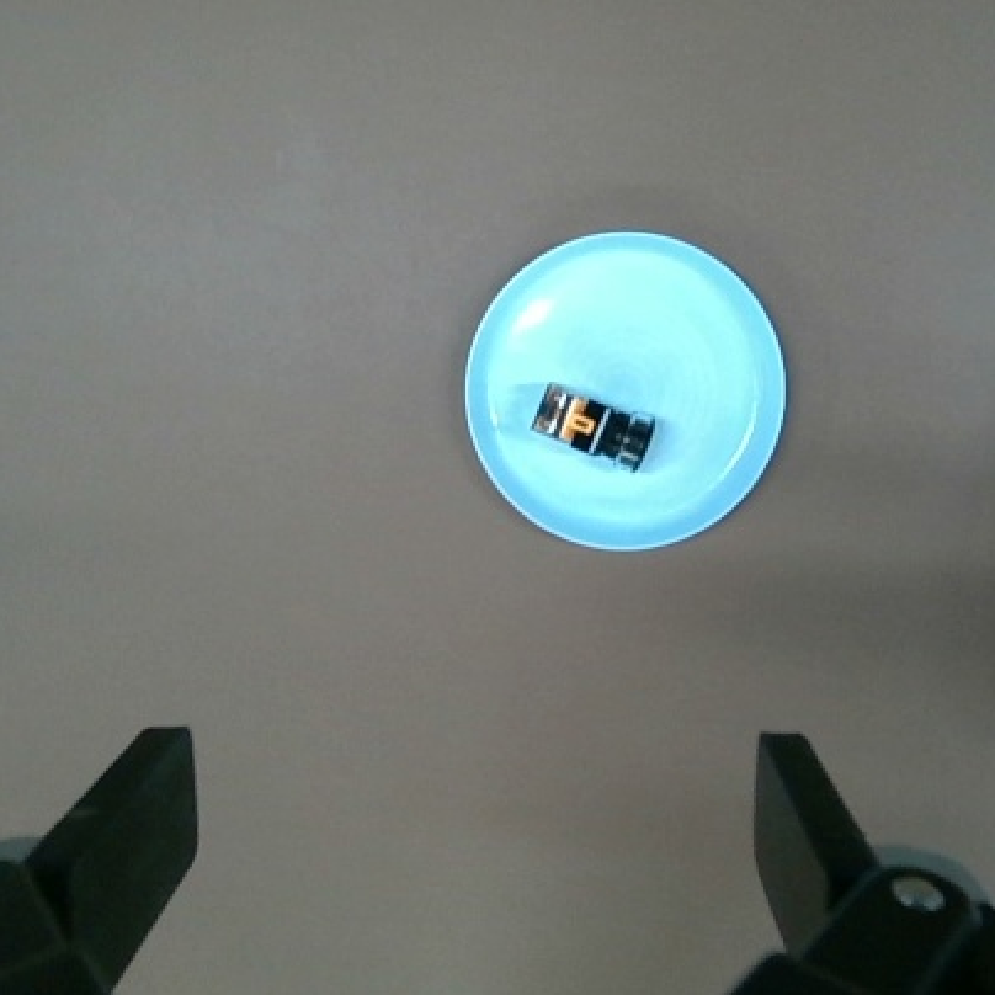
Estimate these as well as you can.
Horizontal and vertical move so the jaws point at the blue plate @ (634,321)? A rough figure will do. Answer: 69 mm right and 88 mm up
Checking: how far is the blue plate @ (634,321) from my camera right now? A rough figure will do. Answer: Around 571 mm
